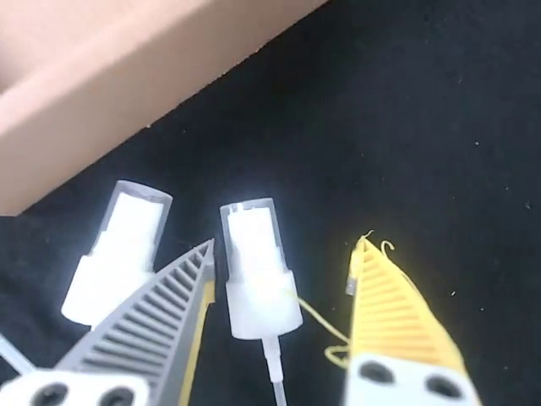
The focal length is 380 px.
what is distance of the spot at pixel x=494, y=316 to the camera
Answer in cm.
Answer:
15.5cm.
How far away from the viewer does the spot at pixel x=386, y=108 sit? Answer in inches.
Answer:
6.4in.
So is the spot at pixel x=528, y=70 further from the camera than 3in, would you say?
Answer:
Yes.
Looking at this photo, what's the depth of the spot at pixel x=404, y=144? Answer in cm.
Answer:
16.0cm.
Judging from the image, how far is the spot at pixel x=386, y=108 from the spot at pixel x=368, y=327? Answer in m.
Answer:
0.100m.
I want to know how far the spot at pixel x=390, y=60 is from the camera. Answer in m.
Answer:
0.165m.
